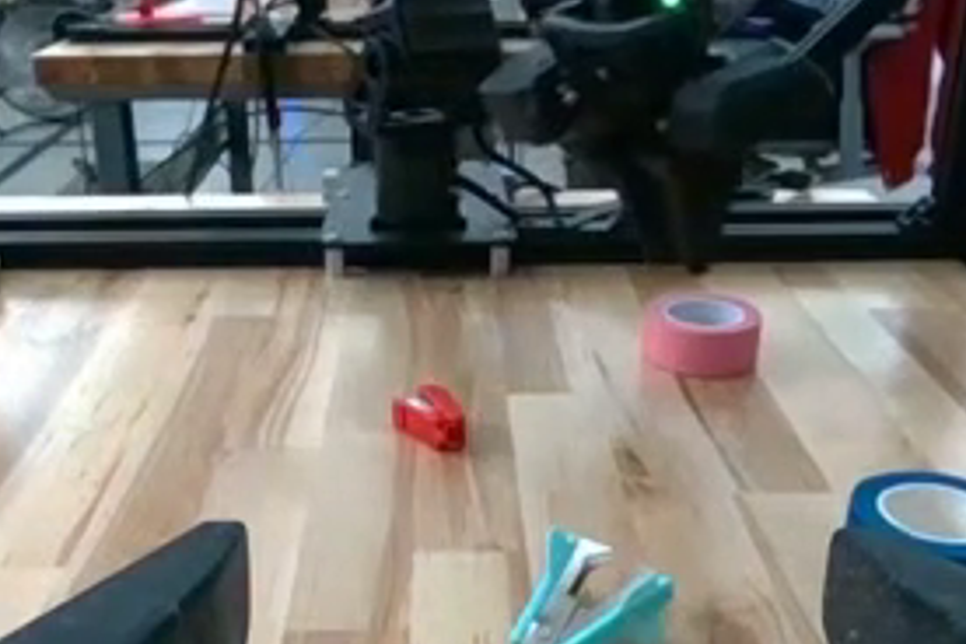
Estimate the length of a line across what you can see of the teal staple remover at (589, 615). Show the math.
Real size ≈ 4.4 cm
Endpoints: (534, 594), (655, 640)
Size in pixels = √((655 - 534)² + (640 - 594)²) = 129 px
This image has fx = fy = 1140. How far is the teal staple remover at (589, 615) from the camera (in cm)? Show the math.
Depth = focal length · real size / size in pixels = 1140 · 4.4 / 129 = 38.9 cm
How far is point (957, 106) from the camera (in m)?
0.71
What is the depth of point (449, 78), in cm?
69.3
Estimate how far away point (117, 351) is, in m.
0.63
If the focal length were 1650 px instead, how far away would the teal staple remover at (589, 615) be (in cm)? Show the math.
Depth = focal length · real size / size in pixels = 1650 · 4.4 / 129 = 56.3 cm
